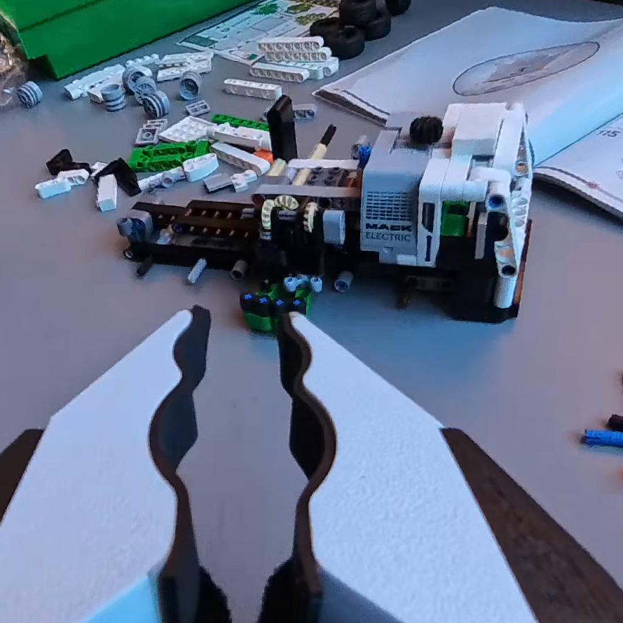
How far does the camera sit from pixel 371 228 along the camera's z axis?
0.247 meters

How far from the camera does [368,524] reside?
2.98 inches

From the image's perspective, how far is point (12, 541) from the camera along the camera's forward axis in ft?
0.222

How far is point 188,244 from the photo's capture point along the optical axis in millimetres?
320

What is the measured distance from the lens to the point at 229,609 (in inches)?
6.94

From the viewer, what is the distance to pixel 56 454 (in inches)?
3.26

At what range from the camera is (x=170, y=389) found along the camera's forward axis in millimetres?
100

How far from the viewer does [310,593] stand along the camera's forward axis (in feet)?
0.220
